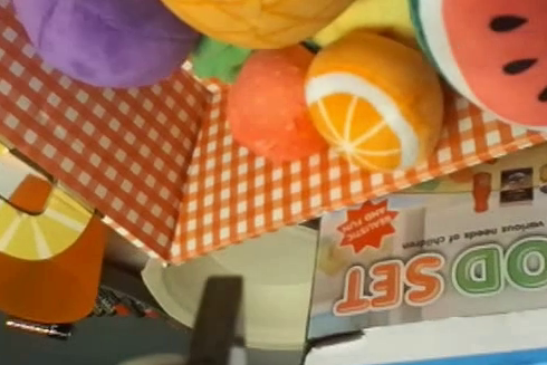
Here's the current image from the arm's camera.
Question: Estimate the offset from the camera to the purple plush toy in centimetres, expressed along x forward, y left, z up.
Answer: (31.6, 7.5, 6.6)

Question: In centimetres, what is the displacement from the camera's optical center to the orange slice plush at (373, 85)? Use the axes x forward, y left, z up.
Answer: (30.0, -2.7, 4.3)

